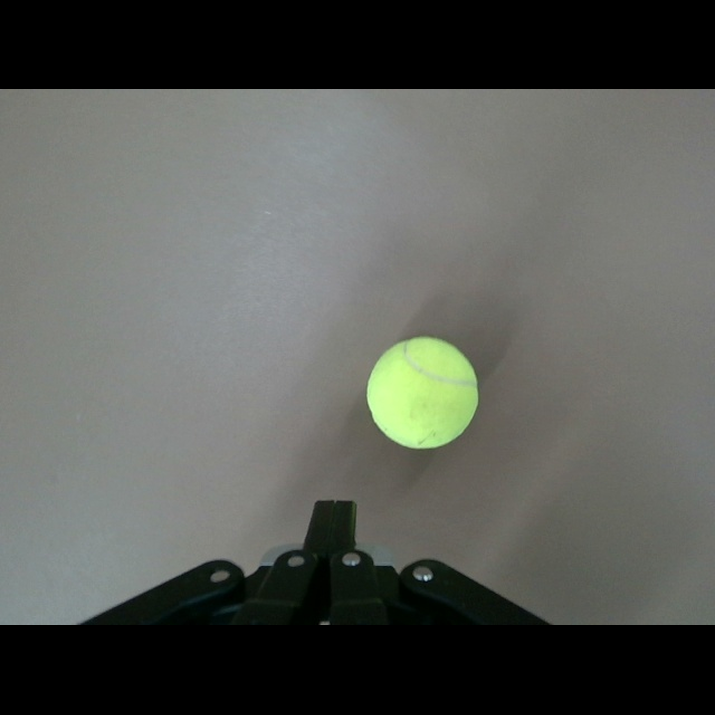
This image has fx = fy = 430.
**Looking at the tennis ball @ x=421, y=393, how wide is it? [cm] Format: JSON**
{"value_cm": 6.2}

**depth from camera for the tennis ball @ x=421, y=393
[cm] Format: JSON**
{"value_cm": 22.4}

